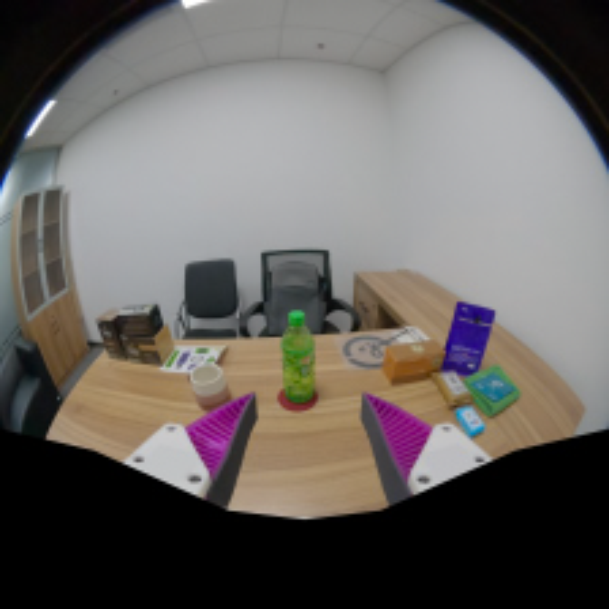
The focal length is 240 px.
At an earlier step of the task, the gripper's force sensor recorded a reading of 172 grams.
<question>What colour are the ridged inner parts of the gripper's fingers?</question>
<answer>The ridged inner parts of the gripper's fingers are magenta.</answer>
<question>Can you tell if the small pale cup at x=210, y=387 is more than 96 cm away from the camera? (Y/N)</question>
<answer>N.</answer>
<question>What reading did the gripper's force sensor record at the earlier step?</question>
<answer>172 grams</answer>
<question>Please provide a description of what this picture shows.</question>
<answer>The picture shows a two-fingered gripper over a wooden desk holding assorted items, with office chairs, a cabinet and plain white walls in the background.</answer>
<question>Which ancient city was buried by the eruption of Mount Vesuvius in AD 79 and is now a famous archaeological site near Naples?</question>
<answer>The ancient city was Pompeii.</answer>
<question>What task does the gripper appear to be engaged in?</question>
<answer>The gripper appears to be approaching a bottle on the desk, possibly in order to grasp or move it.</answer>
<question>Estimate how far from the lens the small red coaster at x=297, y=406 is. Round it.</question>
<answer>47 cm.</answer>
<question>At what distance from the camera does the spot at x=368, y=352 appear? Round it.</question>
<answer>67 cm.</answer>
